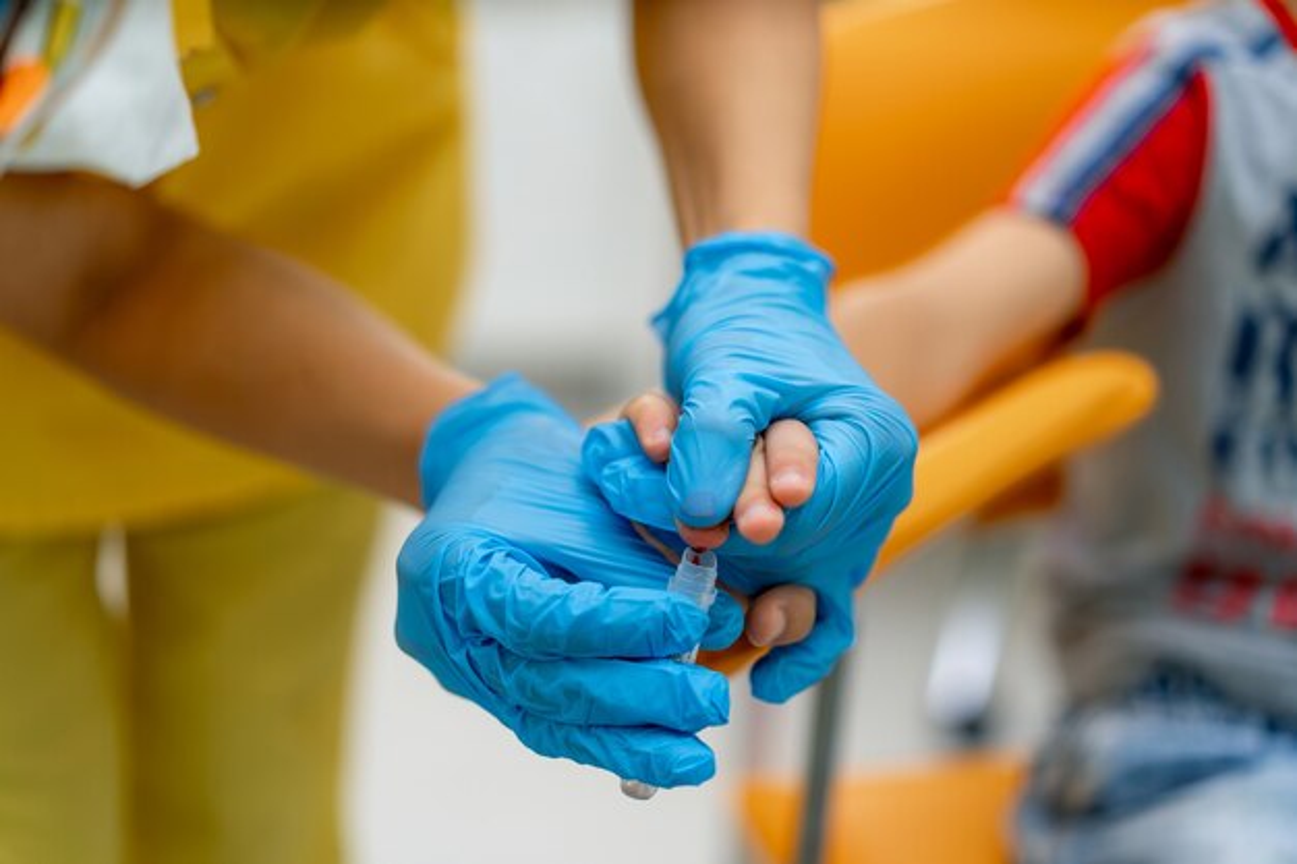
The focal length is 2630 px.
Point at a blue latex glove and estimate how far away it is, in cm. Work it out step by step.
Position in the image: (738, 396)
Edges: (726, 235), (817, 678)
Span in pixels = sqrt((817 - 726)^2 + (678 - 235)^2) = 452 px
True span: about 16.0 cm
Depth = focal length * true span / span in pixels = 2630 * 16.0 / 452 = 93.1 cm
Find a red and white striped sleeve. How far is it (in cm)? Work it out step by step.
Position in the image: (1126, 168)
Edges: (1086, 307), (1171, 59)
Span in pixels = sqrt((1171 - 1086)^2 + (307 - 59)^2) = 262 px
True span: about 12.0 cm
Depth = focal length * true span / span in pixels = 2630 * 12.0 / 262 = 120.5 cm
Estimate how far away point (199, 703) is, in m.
1.26
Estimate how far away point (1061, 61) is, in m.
1.32
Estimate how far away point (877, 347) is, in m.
1.13
